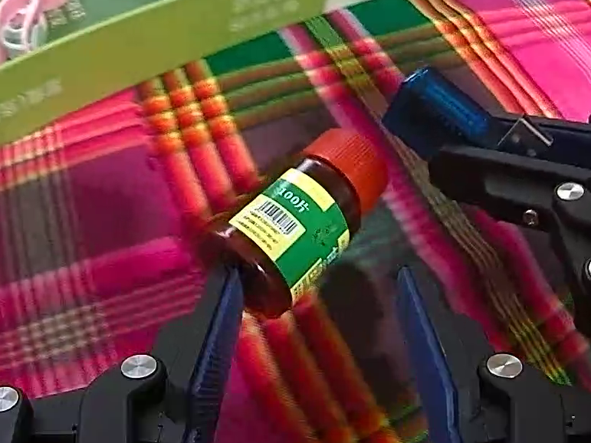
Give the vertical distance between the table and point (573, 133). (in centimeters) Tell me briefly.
Measured up from the table, point (573, 133) is at 4.6 centimeters.
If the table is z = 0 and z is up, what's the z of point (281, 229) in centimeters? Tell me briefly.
Point (281, 229) is 3.4 centimeters above the table.
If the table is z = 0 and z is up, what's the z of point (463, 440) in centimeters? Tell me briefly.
Relative to the table, the height of point (463, 440) is 6.0 centimeters.
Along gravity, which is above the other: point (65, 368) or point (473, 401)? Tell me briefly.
Of point (65, 368) and point (473, 401), point (473, 401) is higher.
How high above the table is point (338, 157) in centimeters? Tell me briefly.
Relative to the table, the height of point (338, 157) is 3.2 centimeters.
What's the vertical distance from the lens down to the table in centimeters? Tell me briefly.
The camera is 13.5 centimeters above the table.
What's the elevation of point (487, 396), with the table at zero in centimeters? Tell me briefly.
Point (487, 396) is 5.7 centimeters above the table.
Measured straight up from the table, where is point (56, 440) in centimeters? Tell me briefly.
Measured up from the table, point (56, 440) is at 5.1 centimeters.
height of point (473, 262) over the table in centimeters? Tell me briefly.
Relative to the table, the height of point (473, 262) is 0.0 centimeters.
